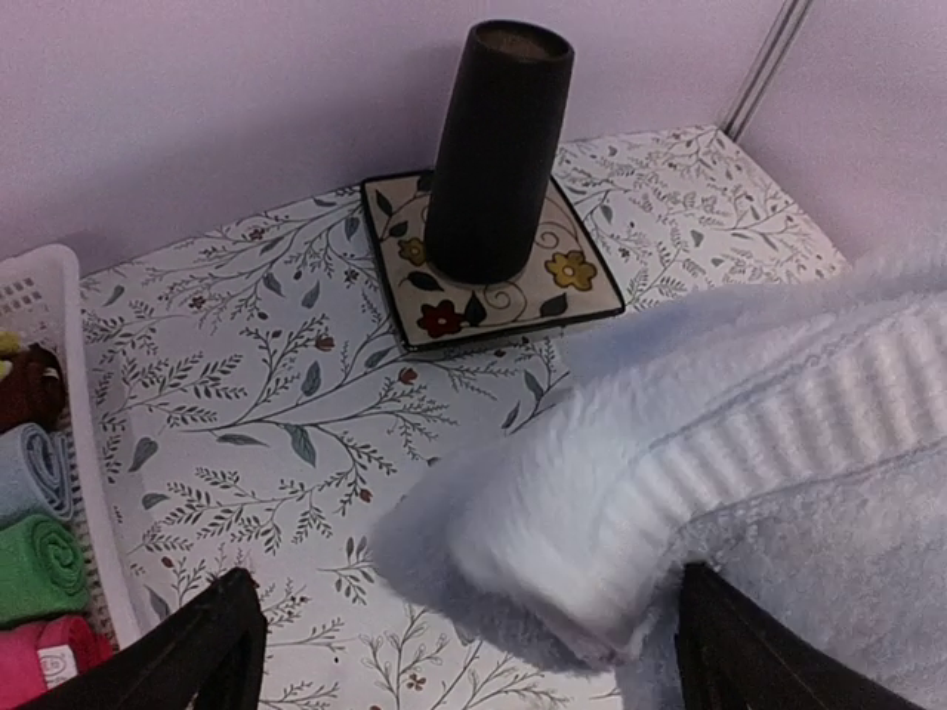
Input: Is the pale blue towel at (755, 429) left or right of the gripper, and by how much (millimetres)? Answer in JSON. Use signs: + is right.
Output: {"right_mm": 52}
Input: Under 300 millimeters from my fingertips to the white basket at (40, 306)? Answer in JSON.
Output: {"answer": false}
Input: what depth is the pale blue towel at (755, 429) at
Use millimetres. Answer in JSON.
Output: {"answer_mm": 81}
